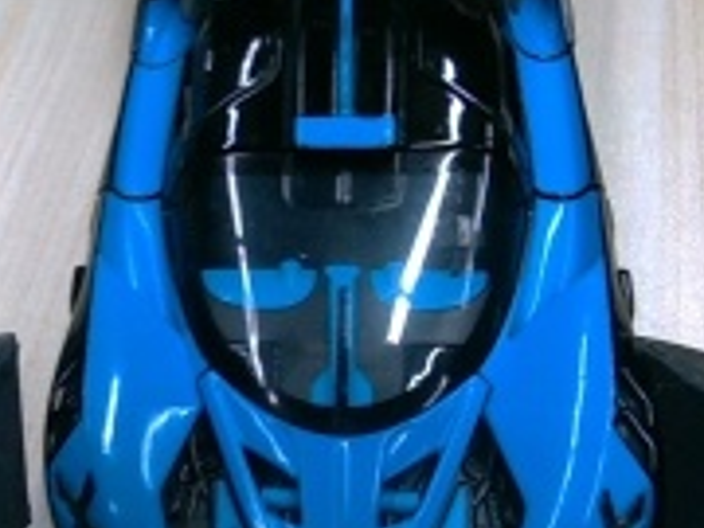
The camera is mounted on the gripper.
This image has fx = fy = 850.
the car at pixel 353,353 range from camera: 3.3 inches
the spot at 213,166 range from camera: 3.6 inches
viewer distance to the spot at 185,350: 3.3 inches
the spot at 635,420 camera depth: 3.3 inches
depth of the spot at 307,361: 3.3 inches
